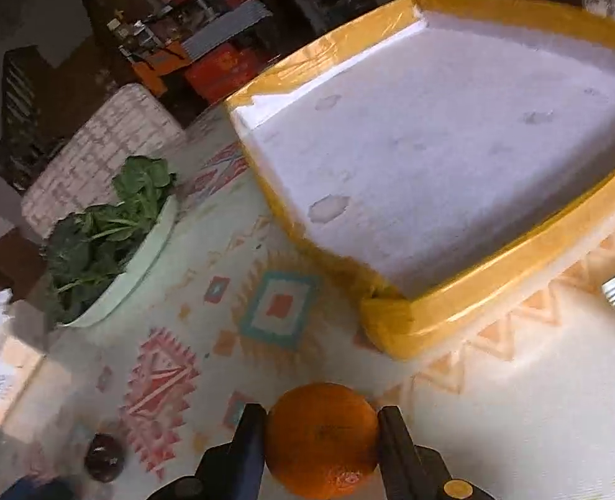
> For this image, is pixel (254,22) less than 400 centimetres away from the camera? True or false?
True
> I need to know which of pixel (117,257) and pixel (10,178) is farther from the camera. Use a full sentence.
Checking pixel (117,257) against pixel (10,178), the farther from the camera turns out to be pixel (10,178).
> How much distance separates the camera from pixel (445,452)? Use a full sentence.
Pixel (445,452) has a depth from the camera of 10.5 centimetres.
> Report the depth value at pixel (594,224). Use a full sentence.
Looking through the camera, pixel (594,224) is about 10.0 centimetres away.
